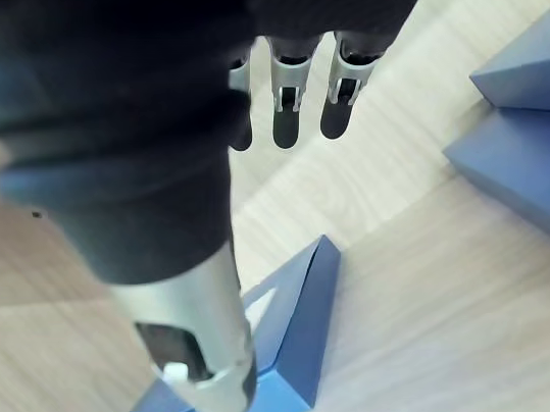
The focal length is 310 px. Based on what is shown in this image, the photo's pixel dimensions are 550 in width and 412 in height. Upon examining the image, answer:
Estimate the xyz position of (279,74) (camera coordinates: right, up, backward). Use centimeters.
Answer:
(0.1, 5.7, -13.8)

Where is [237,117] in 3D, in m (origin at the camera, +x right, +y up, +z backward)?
(-0.008, 0.017, -0.061)

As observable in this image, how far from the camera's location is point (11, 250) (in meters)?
0.38

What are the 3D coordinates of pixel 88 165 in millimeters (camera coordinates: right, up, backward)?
(-31, 7, -48)

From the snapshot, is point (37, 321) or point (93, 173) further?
point (37, 321)

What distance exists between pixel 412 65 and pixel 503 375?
322mm

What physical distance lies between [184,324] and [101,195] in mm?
31

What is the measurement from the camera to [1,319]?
330mm

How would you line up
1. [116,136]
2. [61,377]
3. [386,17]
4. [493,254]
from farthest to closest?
[61,377] → [493,254] → [386,17] → [116,136]

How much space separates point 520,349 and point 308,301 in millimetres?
156

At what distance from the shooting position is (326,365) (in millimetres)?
218

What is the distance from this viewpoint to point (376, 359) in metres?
0.19

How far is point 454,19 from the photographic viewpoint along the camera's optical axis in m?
0.33

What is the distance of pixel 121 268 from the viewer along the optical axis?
5.7 cm

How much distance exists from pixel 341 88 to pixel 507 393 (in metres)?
0.13

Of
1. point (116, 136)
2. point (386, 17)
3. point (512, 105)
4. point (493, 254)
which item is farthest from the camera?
point (512, 105)

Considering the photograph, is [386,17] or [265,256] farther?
[265,256]

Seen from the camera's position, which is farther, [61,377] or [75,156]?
[61,377]

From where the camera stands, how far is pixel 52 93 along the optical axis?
43 mm

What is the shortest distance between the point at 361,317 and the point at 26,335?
0.38 m

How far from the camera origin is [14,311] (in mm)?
345

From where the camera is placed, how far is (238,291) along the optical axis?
0.07 m

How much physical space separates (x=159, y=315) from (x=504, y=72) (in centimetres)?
29.5
